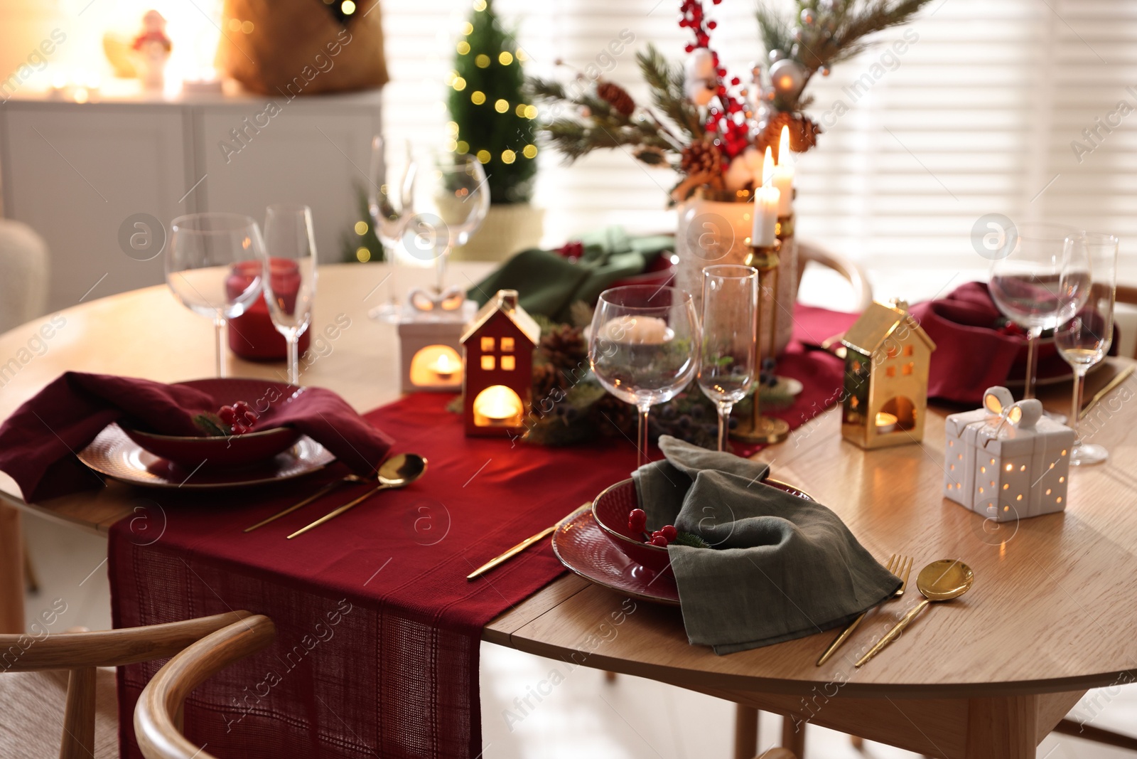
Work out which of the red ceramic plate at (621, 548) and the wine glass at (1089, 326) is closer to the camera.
The red ceramic plate, by the look of it.
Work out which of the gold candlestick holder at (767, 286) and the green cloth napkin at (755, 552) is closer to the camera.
The green cloth napkin, by the look of it.
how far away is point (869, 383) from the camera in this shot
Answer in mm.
Depth: 1806 mm.
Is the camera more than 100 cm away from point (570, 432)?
Yes.
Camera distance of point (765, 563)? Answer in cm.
143.8 cm.
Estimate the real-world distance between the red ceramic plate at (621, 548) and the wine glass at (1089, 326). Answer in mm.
Approximately 621 mm.
